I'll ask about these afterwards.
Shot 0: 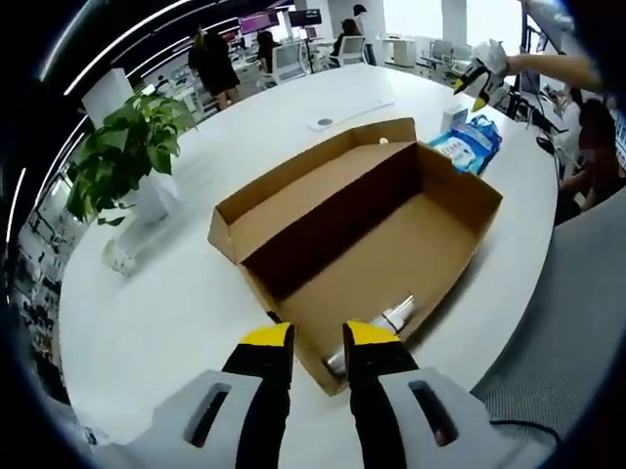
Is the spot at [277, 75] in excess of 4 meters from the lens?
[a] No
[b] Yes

a

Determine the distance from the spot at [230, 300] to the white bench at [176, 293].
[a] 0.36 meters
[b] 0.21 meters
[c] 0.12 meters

c

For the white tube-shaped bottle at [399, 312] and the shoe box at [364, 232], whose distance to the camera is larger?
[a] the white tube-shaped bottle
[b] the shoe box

b

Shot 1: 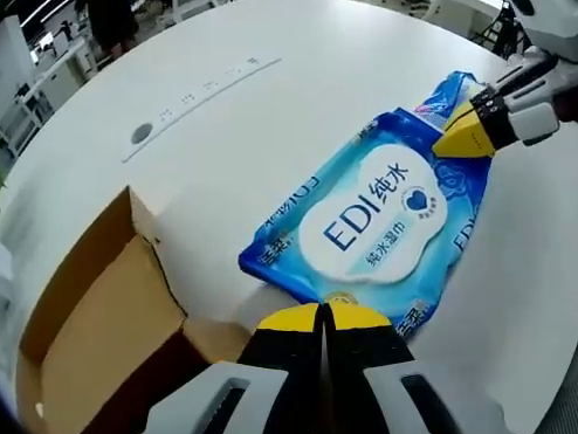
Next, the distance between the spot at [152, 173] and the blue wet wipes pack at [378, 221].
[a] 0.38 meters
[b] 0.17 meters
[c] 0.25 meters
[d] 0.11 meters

c

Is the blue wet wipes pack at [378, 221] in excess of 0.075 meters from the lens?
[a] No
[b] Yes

b

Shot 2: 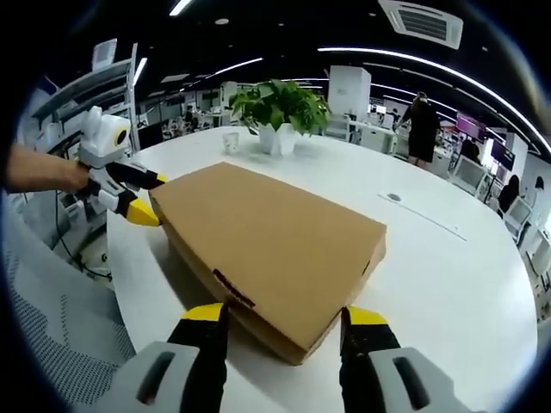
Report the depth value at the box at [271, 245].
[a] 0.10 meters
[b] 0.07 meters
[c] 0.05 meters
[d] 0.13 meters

d

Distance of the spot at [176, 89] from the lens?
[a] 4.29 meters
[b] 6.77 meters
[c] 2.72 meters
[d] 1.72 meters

a

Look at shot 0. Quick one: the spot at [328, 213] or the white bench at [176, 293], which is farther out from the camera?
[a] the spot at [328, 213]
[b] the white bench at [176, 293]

b

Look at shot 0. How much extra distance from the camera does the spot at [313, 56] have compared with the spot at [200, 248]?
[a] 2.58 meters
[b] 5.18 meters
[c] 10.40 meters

a

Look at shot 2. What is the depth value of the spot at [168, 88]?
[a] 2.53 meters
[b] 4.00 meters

b

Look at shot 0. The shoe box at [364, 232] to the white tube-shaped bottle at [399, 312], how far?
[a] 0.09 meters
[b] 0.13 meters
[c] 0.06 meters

b

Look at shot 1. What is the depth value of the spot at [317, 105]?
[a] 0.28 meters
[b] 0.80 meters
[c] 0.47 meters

a

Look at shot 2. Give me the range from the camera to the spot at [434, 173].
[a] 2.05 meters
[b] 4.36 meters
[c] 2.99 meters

a

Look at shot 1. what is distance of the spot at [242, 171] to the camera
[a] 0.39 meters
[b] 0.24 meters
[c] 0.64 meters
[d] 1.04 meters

b

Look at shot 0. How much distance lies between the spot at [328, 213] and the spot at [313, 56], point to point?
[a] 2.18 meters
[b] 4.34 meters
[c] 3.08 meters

b

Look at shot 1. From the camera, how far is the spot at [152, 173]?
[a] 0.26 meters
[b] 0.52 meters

a

